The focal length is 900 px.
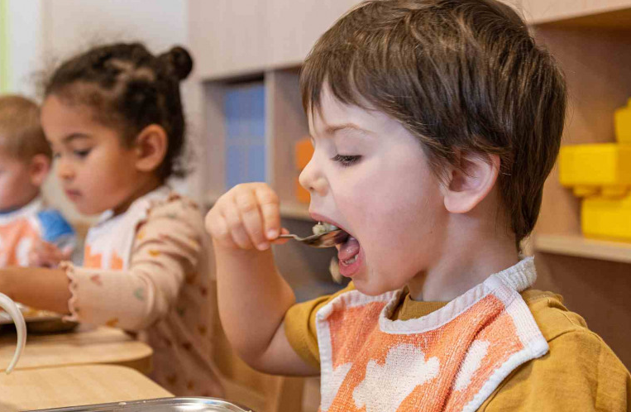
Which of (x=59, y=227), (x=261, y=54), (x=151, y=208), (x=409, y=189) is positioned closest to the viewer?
(x=409, y=189)

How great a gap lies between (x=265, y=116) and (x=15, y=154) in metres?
0.78

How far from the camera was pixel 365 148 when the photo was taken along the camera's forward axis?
0.79 m

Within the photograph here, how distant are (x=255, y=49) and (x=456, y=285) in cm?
193

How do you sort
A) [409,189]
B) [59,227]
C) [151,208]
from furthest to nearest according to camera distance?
[59,227], [151,208], [409,189]

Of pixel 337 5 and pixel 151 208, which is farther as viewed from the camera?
pixel 337 5

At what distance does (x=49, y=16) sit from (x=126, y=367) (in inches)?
95.9

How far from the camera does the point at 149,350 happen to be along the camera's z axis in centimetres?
111

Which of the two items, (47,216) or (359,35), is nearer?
(359,35)

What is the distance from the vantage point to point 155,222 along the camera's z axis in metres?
1.49

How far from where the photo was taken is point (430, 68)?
30.5 inches

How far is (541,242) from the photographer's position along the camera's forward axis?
65.8 inches

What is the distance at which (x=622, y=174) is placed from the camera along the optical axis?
5.24 ft

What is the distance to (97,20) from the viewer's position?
3.17 metres

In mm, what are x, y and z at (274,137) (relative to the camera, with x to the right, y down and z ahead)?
(-116, -194, 2549)

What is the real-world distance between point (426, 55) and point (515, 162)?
12cm

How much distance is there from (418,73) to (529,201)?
0.17m

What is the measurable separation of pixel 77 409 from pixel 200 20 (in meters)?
2.48

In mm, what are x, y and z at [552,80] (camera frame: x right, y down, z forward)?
(209, -111, 813)

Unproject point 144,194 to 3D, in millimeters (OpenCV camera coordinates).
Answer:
(-325, -21, 1685)

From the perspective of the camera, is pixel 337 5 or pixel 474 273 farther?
pixel 337 5

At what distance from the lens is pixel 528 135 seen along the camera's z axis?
80 cm

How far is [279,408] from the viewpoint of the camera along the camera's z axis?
1.23m
